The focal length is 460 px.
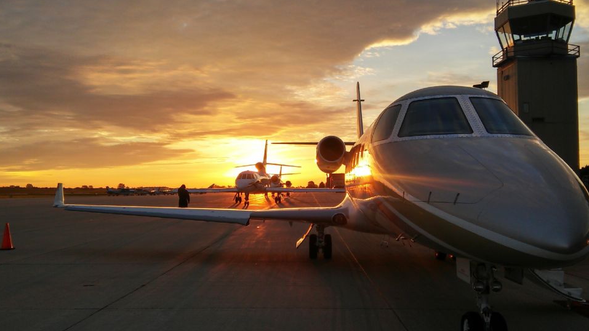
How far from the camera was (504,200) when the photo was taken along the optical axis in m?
3.76

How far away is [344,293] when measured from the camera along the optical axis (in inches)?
277

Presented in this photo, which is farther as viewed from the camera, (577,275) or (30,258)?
(30,258)

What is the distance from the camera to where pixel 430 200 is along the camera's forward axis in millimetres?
4386

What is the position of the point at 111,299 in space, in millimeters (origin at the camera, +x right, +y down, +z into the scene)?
(-2627, 1924, 6645)

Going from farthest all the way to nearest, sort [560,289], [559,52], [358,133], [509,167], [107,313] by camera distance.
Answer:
[559,52]
[358,133]
[107,313]
[560,289]
[509,167]

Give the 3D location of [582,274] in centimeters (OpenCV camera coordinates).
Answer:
(531, 201, 858)

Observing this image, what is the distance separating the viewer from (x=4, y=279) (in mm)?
8049

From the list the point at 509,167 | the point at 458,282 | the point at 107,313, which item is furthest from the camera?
the point at 458,282

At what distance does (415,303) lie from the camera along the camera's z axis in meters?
6.48

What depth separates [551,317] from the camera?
5.80 metres

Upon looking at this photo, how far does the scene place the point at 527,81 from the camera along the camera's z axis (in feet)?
92.2

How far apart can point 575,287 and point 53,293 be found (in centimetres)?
819

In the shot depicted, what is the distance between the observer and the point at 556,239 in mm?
3452

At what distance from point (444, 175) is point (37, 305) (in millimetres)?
5578

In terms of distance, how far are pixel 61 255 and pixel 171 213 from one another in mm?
2817

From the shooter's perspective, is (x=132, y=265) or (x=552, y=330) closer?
(x=552, y=330)

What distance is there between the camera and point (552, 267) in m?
3.63

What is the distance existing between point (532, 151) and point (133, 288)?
5.99 m

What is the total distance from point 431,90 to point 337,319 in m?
3.18

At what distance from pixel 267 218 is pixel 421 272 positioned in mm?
3365

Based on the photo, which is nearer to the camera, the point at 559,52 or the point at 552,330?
the point at 552,330

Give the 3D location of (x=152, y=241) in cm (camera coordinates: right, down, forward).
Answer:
(-426, 229, 1392)
